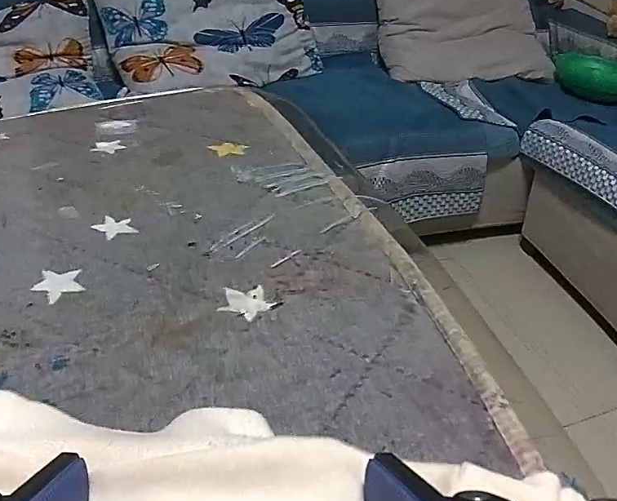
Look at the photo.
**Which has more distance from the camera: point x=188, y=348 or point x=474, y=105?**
Farther: point x=474, y=105

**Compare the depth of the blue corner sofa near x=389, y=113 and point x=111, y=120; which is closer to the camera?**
That's point x=111, y=120.

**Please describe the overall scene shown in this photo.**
The photo shows an indoor seating area with a grey, star-patterned table surface in the foreground and a cream-coloured fabric lying along its near edge. Behind it is a blue sofa with patterned trim, holding butterfly-print cushions and a plain greyish-beige cushion. A tiled floor is visible on the right, and parts of the gripper appear at the bottom edge.

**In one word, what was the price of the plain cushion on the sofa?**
Unknown

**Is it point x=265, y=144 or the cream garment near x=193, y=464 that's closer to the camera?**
Looks like the cream garment near x=193, y=464.

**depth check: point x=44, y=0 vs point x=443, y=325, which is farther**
Point x=44, y=0 is the more distant one.

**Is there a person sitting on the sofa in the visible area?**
No, nobody is visible there.

